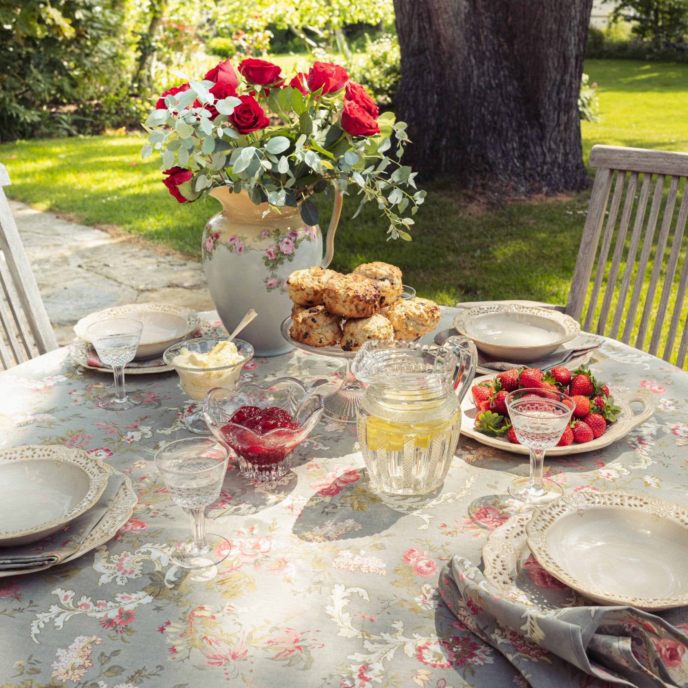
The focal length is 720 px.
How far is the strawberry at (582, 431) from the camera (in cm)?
139.7
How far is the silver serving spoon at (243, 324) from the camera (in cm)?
162.8
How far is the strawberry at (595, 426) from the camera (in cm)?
141.8
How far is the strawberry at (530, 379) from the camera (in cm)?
146.7
